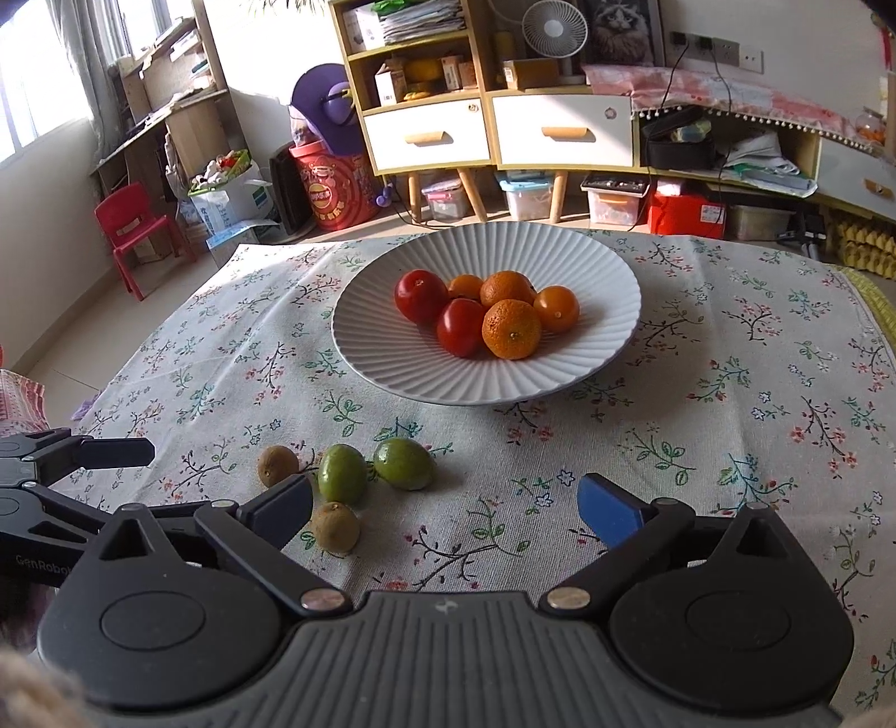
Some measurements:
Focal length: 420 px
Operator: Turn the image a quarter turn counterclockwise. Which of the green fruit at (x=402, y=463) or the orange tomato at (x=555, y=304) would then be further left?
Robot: the orange tomato
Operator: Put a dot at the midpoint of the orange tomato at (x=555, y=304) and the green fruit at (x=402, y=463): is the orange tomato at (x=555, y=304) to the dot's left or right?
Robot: right
